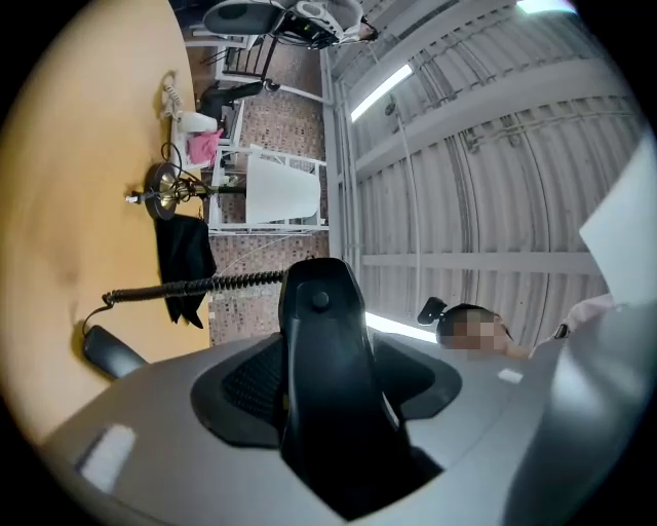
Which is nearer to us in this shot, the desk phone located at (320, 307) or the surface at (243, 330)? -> the desk phone located at (320, 307)
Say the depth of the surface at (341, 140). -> 8.7 feet
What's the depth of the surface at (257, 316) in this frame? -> 7.5 feet
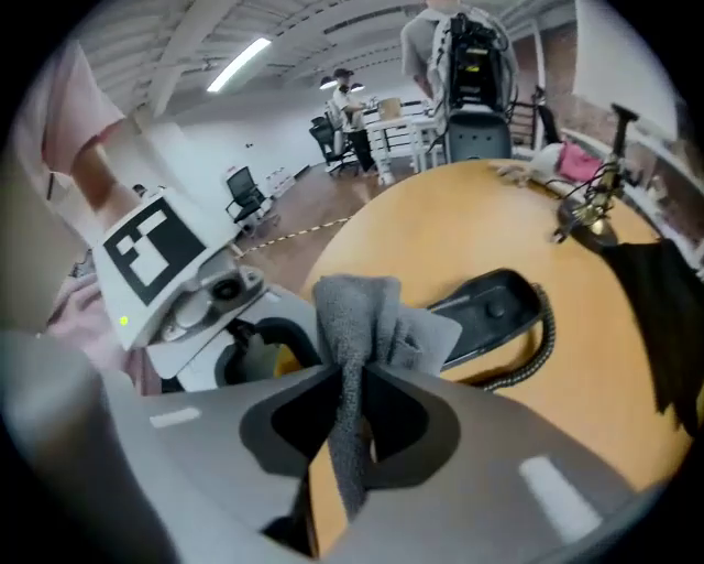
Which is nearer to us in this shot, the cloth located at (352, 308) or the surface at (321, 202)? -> the cloth located at (352, 308)
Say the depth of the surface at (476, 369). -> 0.4 feet
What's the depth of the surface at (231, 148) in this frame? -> 7.0 feet
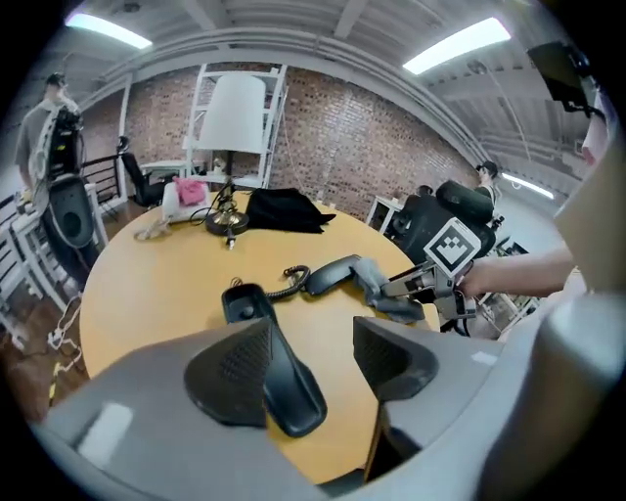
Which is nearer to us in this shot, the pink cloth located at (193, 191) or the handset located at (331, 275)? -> the handset
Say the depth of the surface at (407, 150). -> 6.9 feet
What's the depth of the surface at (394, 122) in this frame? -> 6.1 feet
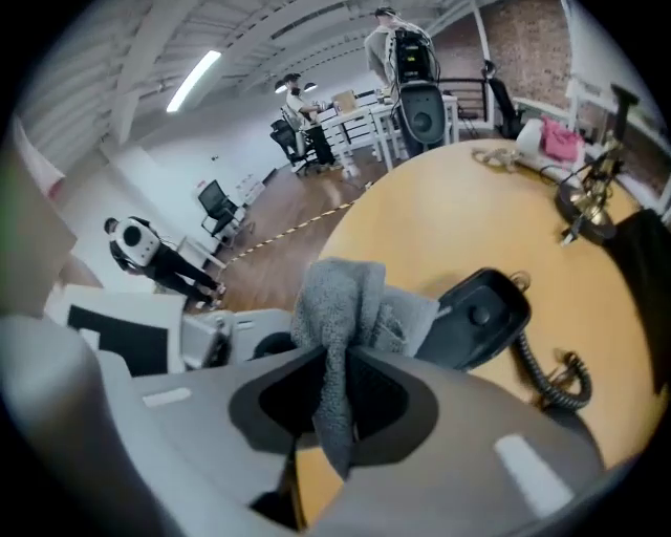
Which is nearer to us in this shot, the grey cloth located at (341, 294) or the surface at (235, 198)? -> the grey cloth located at (341, 294)
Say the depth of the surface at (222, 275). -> 7.0 feet
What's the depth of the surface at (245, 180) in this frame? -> 10.4 feet
